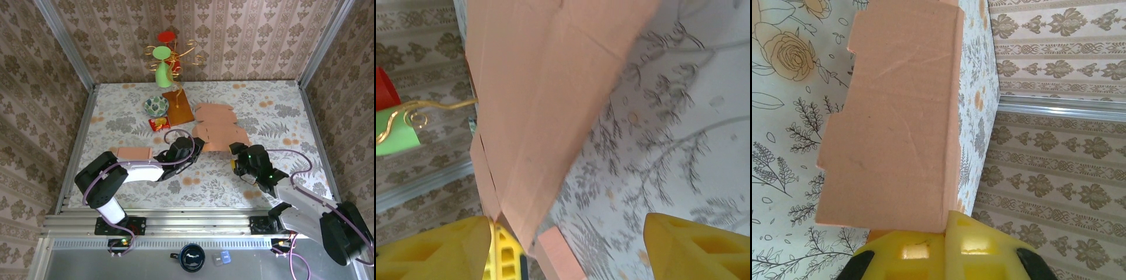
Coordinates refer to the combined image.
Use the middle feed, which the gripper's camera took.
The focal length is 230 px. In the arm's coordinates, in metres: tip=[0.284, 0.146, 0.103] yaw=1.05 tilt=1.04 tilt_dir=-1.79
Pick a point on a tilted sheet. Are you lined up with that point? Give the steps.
Tilted sheet: at (545, 81)
Where the gripper would land if lowered straight down: (699, 147)
Error right in the picture ≈ -0.044 m
Error up in the picture ≈ 0.041 m
Picture right, in the arm's axes = (cos(yaw), sin(yaw)) = (cos(1.05), sin(1.05)) = (0.498, 0.867)
Picture up, in the arm's axes = (-sin(yaw), cos(yaw)) = (-0.867, 0.498)
Move = error right × picture right + error up × picture up = -0.044 × (0.498, 0.867) + 0.041 × (-0.867, 0.498) = (-0.057, -0.018) m
Target = tip + move = (0.284, 0.146) + (-0.057, -0.018) = (0.227, 0.128) m
Distance to move = √((-0.057)² + (-0.018)²) = 0.060 m
Lined up (within 0.02 m)? 0.060 ≥ 0.02, so no
